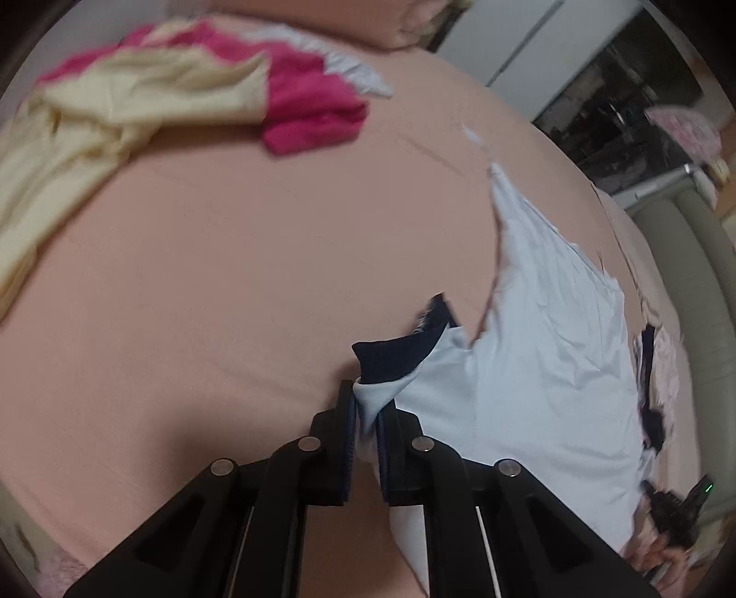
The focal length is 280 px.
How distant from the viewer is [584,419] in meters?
0.18

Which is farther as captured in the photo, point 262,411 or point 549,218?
point 549,218

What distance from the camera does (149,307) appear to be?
0.10 metres

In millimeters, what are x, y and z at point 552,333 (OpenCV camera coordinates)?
(153, 17, 194)

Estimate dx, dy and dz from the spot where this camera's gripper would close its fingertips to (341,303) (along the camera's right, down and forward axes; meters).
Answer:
(-0.012, -0.039, 0.007)

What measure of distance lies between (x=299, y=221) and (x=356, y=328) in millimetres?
67

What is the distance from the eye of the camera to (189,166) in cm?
13.3

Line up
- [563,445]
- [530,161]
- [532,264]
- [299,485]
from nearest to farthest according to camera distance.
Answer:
[299,485], [563,445], [532,264], [530,161]

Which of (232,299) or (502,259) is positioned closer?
(232,299)

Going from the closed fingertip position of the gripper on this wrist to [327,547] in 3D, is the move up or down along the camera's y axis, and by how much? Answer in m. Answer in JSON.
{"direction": "down", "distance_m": 0.067}

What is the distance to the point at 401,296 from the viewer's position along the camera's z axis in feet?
0.50

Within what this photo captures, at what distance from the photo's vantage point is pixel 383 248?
6.39 inches

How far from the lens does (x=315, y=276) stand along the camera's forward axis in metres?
0.14

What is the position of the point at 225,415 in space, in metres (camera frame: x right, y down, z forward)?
(-0.056, 0.041, 0.098)

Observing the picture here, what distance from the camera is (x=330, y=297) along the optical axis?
0.449 feet

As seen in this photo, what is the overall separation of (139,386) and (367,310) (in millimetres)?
114

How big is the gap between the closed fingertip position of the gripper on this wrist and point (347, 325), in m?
0.03

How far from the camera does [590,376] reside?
197mm

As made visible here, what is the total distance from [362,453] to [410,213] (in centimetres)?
15.2

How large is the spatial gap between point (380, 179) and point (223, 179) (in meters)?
0.11

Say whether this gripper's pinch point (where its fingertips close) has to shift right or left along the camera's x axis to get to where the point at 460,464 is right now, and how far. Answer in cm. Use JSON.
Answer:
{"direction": "right", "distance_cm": 2.6}

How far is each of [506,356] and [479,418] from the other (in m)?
0.05

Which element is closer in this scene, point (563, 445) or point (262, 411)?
point (262, 411)

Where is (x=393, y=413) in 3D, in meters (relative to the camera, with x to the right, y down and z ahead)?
(0.009, 0.034, 0.091)

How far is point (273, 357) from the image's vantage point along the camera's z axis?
0.379 ft

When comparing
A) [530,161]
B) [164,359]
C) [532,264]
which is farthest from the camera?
[530,161]

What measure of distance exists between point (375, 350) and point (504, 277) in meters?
0.14
